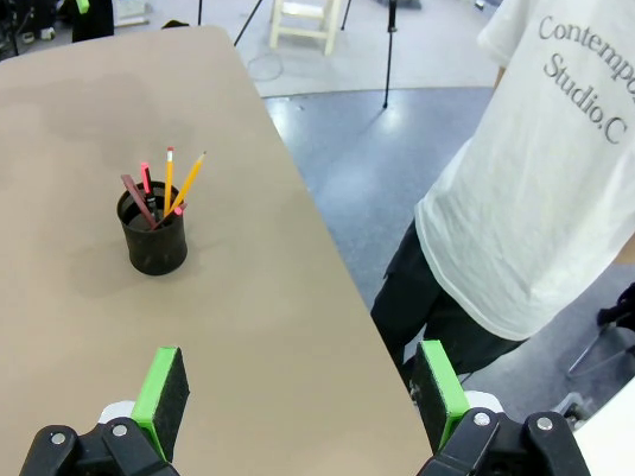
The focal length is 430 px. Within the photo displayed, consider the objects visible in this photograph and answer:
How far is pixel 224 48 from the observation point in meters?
0.921

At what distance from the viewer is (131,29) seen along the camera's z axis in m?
2.570

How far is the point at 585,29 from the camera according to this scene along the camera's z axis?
1.314 feet

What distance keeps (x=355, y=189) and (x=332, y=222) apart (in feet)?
0.810

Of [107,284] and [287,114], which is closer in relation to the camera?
[107,284]

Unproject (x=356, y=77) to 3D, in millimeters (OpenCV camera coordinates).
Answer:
(263, -1038, 2662)

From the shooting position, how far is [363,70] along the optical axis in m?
2.744

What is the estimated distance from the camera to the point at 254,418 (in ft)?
1.517

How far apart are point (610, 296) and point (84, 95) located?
2500 millimetres

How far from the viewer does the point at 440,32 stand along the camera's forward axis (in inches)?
137.84

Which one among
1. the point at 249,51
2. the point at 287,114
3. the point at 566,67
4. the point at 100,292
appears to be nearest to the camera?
the point at 566,67

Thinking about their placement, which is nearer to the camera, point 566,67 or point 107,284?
point 566,67

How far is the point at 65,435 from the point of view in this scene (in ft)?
0.286

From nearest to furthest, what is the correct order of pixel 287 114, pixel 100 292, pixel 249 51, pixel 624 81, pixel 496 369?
pixel 624 81 → pixel 100 292 → pixel 496 369 → pixel 287 114 → pixel 249 51

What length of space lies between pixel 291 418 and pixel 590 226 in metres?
0.451

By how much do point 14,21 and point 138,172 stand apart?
2931mm

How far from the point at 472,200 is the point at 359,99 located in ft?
6.591

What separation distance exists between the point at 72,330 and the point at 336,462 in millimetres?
360

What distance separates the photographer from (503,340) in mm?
746

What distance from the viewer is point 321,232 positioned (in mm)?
645

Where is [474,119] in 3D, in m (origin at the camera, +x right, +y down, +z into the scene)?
(1.049, -0.783, 2.668)

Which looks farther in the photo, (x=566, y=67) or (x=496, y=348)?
(x=496, y=348)

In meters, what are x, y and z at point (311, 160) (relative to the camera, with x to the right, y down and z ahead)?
(-0.028, -0.381, 2.108)
